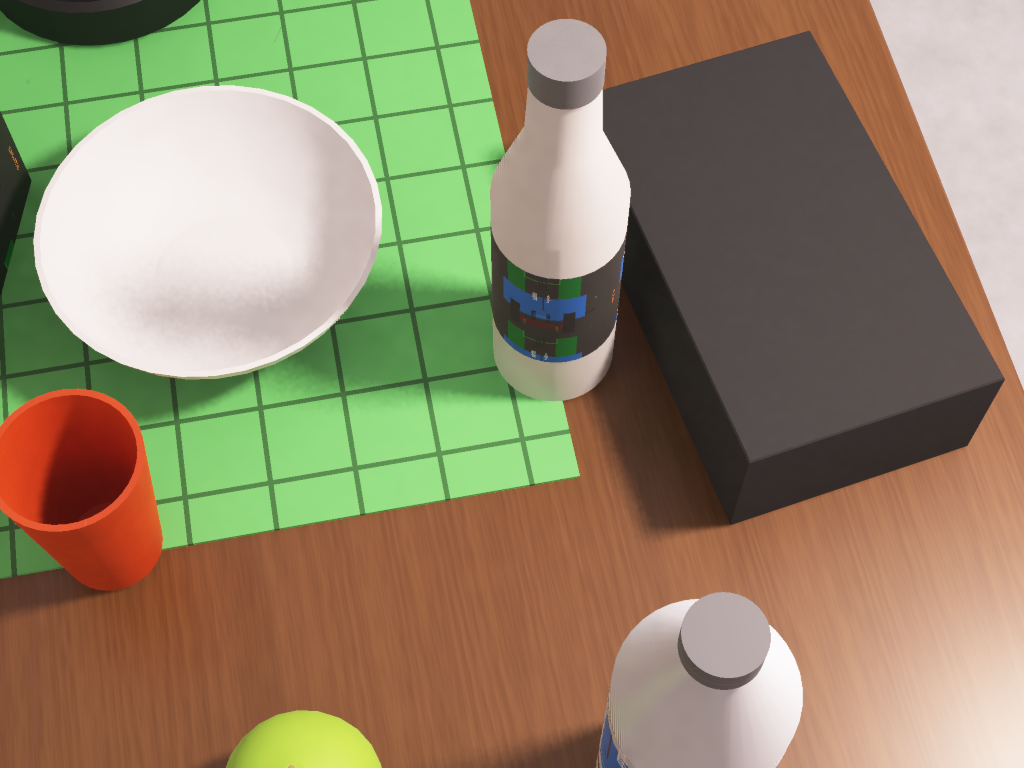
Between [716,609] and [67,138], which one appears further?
[67,138]

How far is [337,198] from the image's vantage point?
834 millimetres

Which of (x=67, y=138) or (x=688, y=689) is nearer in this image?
(x=688, y=689)

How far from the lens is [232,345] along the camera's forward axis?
81.6 centimetres

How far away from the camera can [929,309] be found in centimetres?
75.3

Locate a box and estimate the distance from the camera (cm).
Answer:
(787, 281), 76.0 cm

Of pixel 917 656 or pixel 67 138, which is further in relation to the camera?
pixel 67 138

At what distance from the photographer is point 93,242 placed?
2.709ft

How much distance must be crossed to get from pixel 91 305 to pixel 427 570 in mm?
212

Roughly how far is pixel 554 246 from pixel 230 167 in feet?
0.796

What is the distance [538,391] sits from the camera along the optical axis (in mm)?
801

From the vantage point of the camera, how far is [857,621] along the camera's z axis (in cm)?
75.7

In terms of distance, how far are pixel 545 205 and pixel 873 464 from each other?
218mm

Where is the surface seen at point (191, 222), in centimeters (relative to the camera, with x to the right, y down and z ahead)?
(-16.6, -8.4, 85.2)

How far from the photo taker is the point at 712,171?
789 millimetres

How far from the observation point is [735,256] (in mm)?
766

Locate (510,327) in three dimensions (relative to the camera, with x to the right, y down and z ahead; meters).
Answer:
(-0.001, -0.026, 0.761)

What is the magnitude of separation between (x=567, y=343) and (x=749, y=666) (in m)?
0.249

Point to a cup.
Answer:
(78,479)
